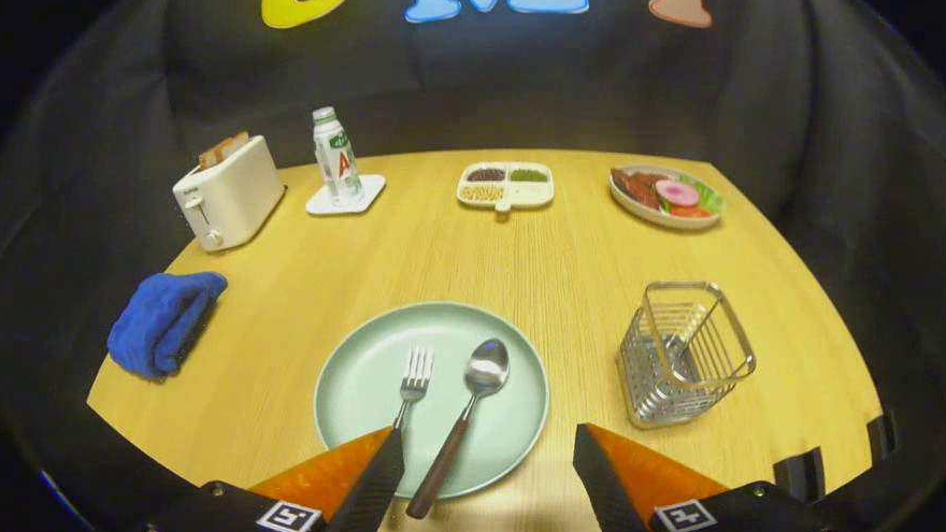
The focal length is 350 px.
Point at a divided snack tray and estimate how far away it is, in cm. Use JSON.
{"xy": [504, 185], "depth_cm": 54.5}
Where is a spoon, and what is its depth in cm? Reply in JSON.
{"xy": [469, 407], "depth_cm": 27.2}
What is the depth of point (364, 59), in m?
0.544
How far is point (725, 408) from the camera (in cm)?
24.7
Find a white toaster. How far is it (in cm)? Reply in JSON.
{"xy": [231, 192], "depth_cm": 44.6}
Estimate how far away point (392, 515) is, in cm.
21.0
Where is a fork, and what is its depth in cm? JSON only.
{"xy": [413, 377], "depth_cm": 30.2}
